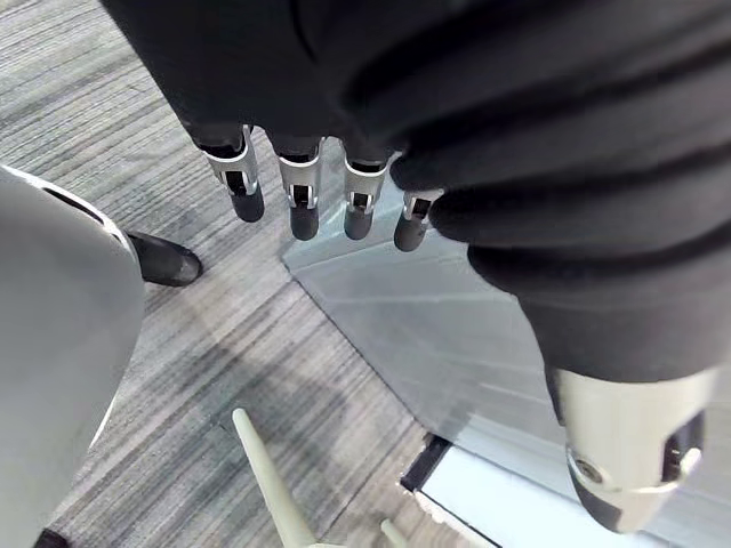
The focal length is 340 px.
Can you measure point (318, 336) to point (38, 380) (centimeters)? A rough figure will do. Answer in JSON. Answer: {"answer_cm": 54}
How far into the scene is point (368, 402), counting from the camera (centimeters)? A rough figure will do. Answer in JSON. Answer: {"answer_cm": 71}
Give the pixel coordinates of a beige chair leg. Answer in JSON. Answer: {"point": [270, 480]}
